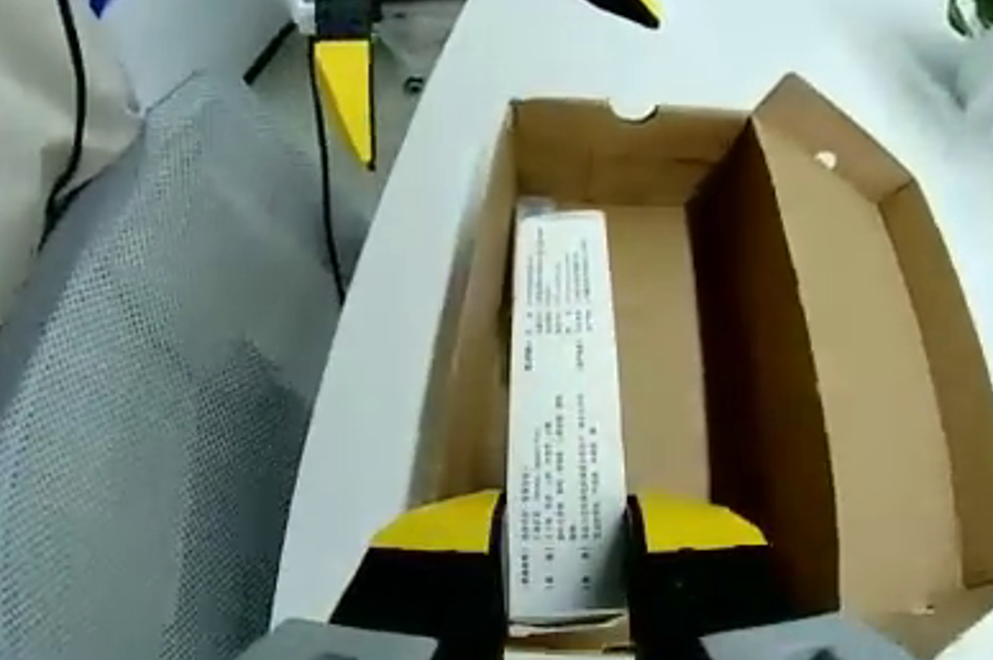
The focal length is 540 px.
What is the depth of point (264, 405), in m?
0.300
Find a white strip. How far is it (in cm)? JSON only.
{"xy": [569, 484], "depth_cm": 11.5}
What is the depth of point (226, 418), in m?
0.267
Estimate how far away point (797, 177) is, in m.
0.303
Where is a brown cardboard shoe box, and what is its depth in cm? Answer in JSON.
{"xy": [807, 390], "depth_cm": 21.6}
